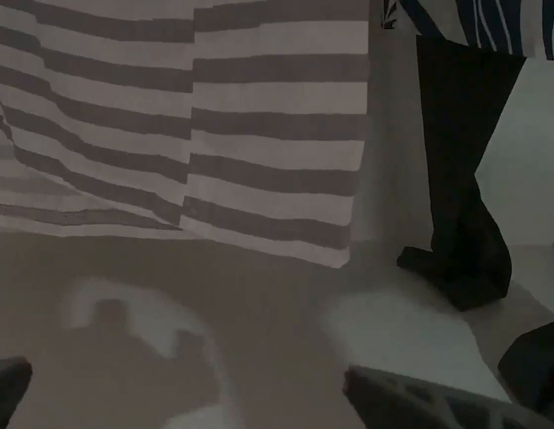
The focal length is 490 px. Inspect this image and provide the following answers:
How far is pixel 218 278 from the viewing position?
0.585 meters

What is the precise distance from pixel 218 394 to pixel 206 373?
2.8 cm

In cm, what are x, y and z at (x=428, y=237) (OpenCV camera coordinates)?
(23.8, 3.6, 78.4)

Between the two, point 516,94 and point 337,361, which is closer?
point 337,361

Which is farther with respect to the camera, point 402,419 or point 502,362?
point 502,362

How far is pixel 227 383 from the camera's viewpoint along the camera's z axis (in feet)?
1.294

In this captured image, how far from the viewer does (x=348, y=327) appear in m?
0.513

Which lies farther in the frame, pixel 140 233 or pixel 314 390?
pixel 140 233

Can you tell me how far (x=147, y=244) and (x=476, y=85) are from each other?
45.0 centimetres

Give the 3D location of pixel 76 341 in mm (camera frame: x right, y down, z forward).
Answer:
(-182, 119, 420)

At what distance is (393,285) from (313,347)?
19.4 centimetres

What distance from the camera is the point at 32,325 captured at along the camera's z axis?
0.435 metres

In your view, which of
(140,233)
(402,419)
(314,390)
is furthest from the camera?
(140,233)

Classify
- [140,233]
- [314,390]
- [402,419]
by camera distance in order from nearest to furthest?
[402,419] → [314,390] → [140,233]

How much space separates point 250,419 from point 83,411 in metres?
0.128

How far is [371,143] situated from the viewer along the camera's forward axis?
72.2 centimetres

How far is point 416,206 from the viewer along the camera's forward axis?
76.4 centimetres

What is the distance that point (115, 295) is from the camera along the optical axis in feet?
1.684

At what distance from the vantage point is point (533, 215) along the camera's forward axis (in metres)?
0.802

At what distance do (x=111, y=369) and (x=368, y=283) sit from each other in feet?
1.136

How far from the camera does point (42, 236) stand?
25.77 inches

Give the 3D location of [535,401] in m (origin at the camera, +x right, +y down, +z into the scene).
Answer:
(0.221, 0.156, 0.408)

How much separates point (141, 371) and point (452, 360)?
29.4 cm
